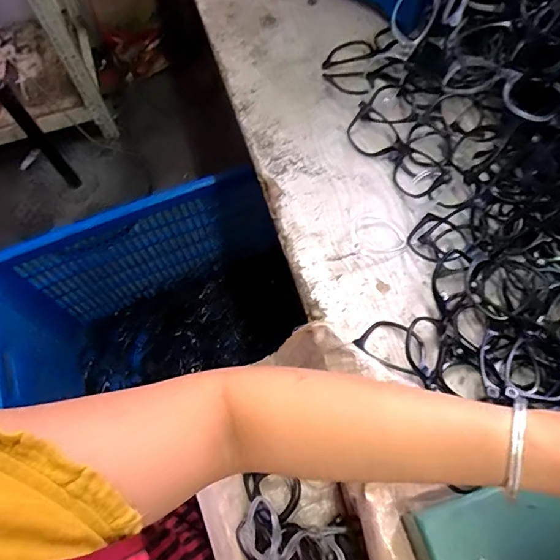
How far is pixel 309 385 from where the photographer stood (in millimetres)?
296

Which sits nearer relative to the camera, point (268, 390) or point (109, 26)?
point (268, 390)

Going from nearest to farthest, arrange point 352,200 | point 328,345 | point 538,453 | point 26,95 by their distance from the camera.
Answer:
point 538,453
point 328,345
point 352,200
point 26,95

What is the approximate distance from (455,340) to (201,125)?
114.9cm

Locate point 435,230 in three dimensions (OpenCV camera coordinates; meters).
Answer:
(0.164, -0.052, 0.478)

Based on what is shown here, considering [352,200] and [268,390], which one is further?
[352,200]

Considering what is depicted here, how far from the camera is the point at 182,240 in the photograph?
106.9cm

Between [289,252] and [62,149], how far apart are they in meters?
1.034

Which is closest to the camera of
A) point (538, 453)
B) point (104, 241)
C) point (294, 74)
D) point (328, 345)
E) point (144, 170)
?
point (538, 453)

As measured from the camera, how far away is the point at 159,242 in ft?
3.406

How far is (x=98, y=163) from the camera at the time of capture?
4.244ft

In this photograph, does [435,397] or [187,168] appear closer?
[435,397]

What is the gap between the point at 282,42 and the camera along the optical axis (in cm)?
61.3

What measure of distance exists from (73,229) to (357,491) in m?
0.747

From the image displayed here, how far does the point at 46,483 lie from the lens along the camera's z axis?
7.51 inches

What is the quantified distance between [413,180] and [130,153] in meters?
1.038

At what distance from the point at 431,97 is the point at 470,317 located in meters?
0.287

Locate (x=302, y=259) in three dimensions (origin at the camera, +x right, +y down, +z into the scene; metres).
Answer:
(0.024, -0.022, 0.479)

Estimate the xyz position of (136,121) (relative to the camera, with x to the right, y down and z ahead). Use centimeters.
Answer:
(-42.7, -47.0, 134.7)

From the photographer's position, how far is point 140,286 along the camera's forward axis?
1157 mm

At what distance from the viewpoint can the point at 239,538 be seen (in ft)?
1.460

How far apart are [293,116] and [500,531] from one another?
0.472 meters

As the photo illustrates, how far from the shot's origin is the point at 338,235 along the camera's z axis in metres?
0.490
